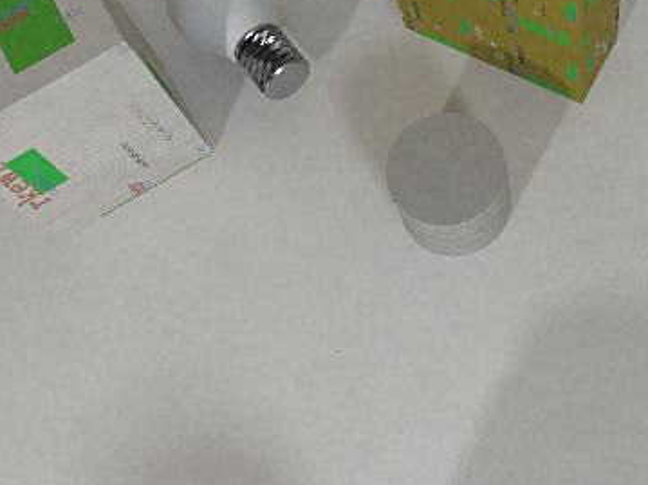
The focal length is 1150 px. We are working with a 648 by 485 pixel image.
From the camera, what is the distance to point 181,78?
58.0cm

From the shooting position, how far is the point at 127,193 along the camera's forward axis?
55.7 cm

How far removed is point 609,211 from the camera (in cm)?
51.2

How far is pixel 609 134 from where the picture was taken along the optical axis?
20.64 inches

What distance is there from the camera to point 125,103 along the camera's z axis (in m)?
0.495

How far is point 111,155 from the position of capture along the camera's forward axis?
523 mm
